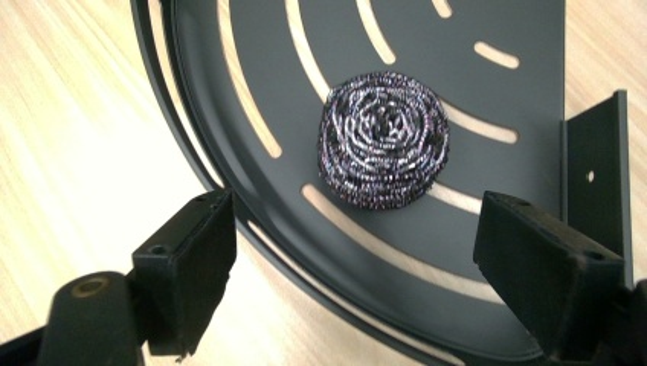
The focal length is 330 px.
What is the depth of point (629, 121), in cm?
16.5
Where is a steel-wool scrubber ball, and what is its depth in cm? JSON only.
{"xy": [383, 147], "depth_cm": 13.4}
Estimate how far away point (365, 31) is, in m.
0.182
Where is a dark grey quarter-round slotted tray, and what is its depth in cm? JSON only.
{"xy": [446, 324], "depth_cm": 15.9}
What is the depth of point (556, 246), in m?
0.067
